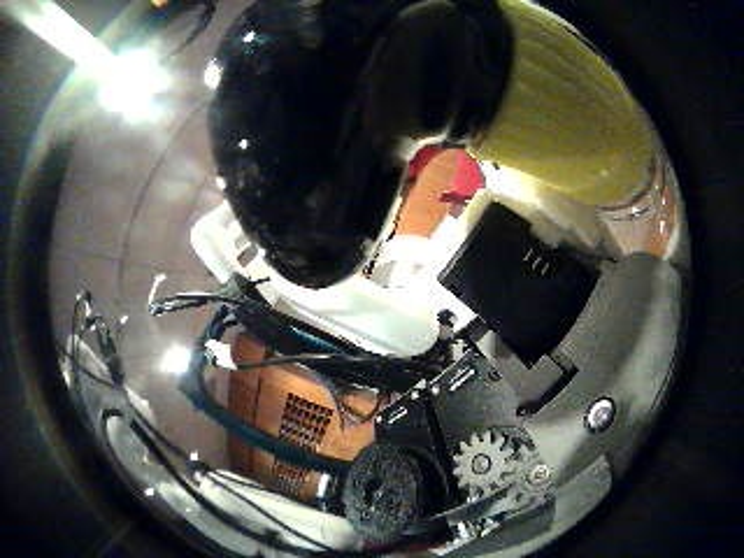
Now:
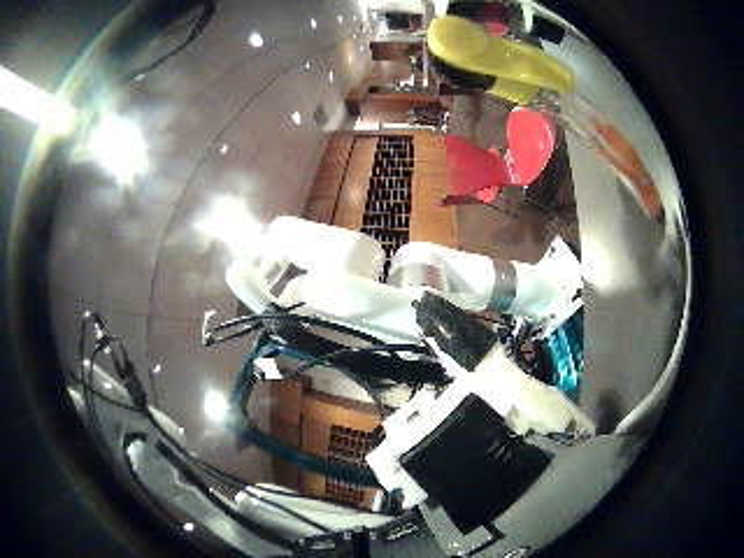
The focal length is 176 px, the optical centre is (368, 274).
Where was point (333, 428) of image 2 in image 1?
[288, 397]
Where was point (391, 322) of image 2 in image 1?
[370, 325]
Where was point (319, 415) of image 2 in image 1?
[277, 382]
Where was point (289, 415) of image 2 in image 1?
[248, 378]
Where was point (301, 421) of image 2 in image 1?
[258, 387]
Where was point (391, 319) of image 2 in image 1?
[371, 322]
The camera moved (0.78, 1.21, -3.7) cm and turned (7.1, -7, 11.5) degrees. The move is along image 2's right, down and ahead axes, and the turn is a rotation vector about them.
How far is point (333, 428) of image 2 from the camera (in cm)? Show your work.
Match in image 1: (288, 397)
Lens distortion: too large to triangulate
Depth by eye ≈ 230.2 cm
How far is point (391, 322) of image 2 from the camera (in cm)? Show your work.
Match in image 1: (370, 325)
Lens distortion: small
With the camera's turn undone = (370, 325) rotated by (-7.1, 7, -11.5) degrees = (405, 347)
Disparity in y = 347 - 322 = 25 px
Pixels from centre = 347 - 274 = 73 px
Depth = (focal length × move down - pixels from centre × move ahead) / disparity = (176 × 1.21 - 73 × (-3.7)) / 25 = (212.96 - (-270.1)) / 25 = 483.06 / 25 = 19.3 cm
